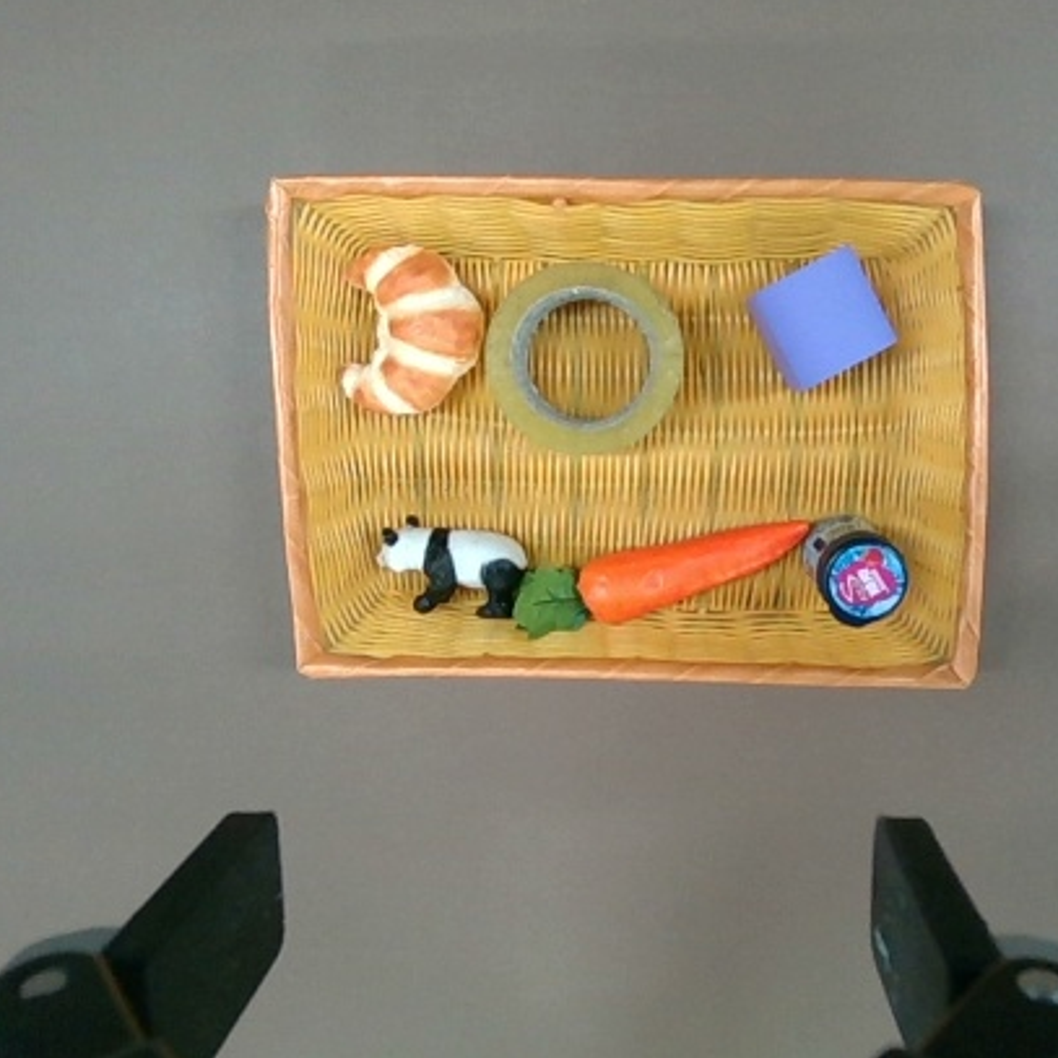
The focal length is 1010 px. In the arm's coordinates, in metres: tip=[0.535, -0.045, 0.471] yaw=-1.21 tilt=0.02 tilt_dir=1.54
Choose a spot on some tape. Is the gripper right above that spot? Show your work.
Tape: at (554, 289)
Going straight down, the gripper lands at: (641, 536)
Offset right in the picture ≈ -0.045 m
Offset up in the picture ≈ 0.147 m
Picture right, in the arm's axes = (cos(yaw), sin(yaw)) = (cos(-1.21), sin(-1.21)) = (0.353, -0.936)
Picture up, in the arm's axes = (-sin(yaw), cos(yaw)) = (0.936, 0.353)
Move = offset right * picture right + offset up * picture up = -0.045 * (0.353, -0.936) + 0.147 * (0.936, 0.353) = (0.122, 0.094) m
Target = tip + move = (0.535, -0.045) + (0.122, 0.094) = (0.657, 0.049) m
Length of the move = sqrt(0.122^2 + 0.094^2) = 0.154 m
Lined up (within 0.02 m)? 0.154 >= 0.02, so no
